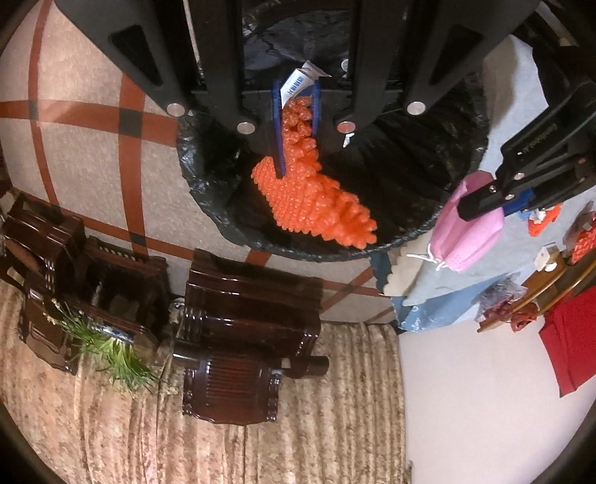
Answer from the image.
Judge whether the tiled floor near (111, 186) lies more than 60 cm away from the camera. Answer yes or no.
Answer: Yes.
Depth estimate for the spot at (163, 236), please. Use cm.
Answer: ~109 cm.
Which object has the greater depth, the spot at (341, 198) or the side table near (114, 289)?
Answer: The side table near (114, 289).
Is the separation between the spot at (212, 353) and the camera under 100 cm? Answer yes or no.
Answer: No.
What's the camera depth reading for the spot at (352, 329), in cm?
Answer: ~225 cm.
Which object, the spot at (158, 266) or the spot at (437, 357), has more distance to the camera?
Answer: The spot at (437, 357).
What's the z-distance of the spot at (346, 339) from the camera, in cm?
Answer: ~217 cm.
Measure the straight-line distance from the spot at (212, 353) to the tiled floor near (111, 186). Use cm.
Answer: ~124 cm.
